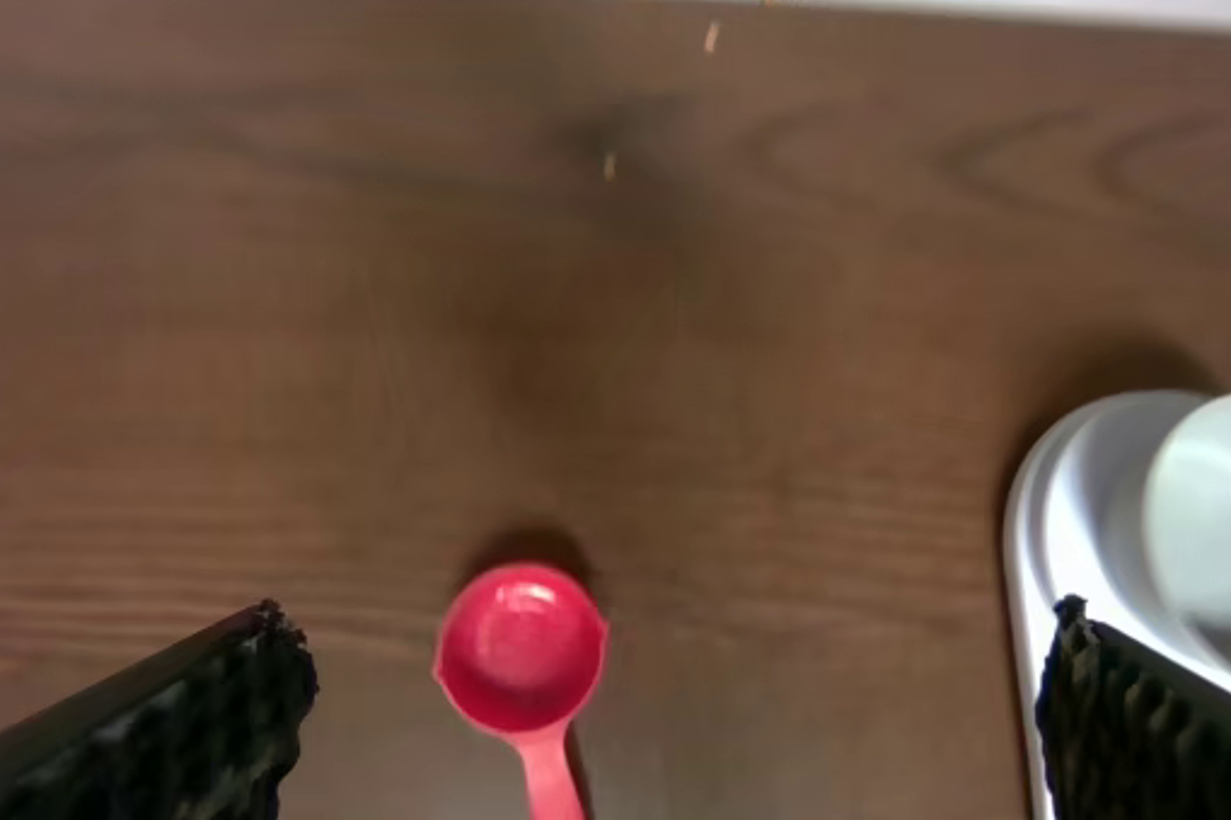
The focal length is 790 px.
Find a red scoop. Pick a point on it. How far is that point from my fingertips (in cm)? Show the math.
Where the fingertips would meet: at (672, 664), depth ≈ 9.5 cm
Red scoop: at (521, 637), depth ≈ 31.8 cm
Forward = object depth - fingertip depth = 31.8 - 9.5 = 22.3 cm
Right of the fingertips ≈ -6.4 cm
Down from the fingertips ≈ 6.8 cm
Straight-line distance = √(forward² + right² + down²) = √(22.3² + (-6.4)² + 6.8²) = 24.2 cm
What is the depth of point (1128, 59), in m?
0.462
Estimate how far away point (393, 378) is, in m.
0.356
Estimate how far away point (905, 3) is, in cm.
45.1
